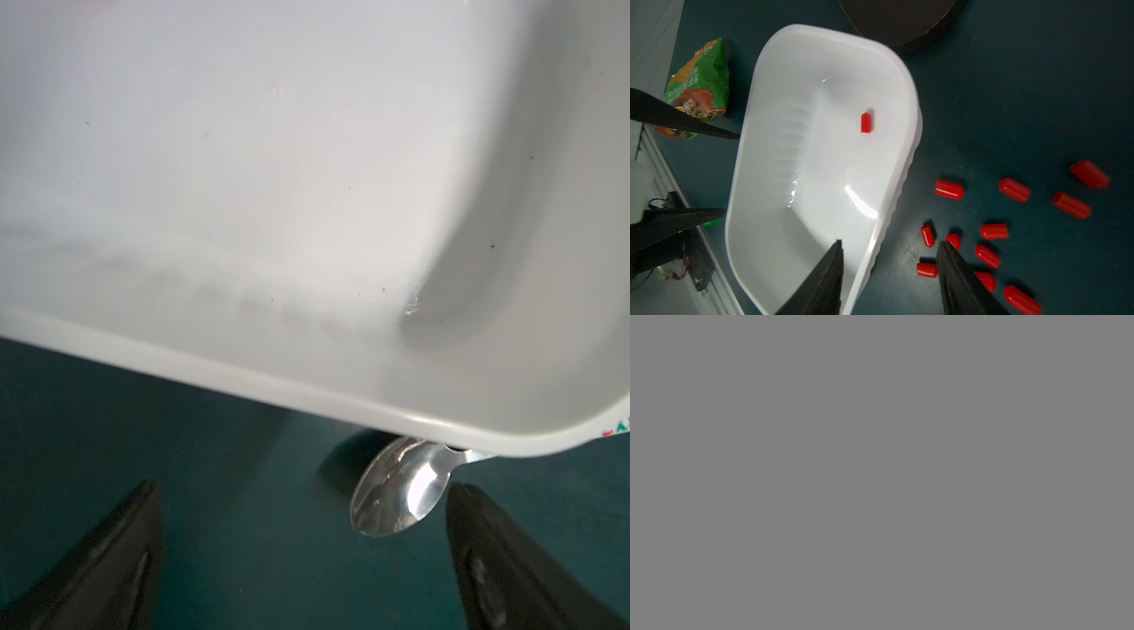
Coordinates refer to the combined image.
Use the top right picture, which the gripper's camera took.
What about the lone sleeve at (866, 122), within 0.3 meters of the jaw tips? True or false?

true

